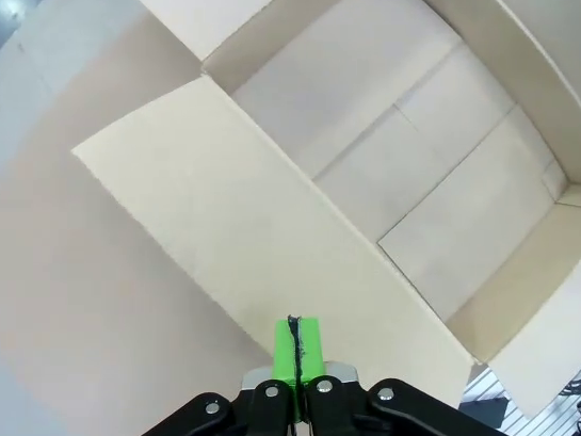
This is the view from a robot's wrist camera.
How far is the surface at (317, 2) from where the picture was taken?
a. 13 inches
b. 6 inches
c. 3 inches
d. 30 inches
a
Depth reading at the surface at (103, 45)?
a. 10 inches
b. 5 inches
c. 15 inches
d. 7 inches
c
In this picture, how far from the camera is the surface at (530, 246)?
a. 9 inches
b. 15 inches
b
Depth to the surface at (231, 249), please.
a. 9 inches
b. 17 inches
a
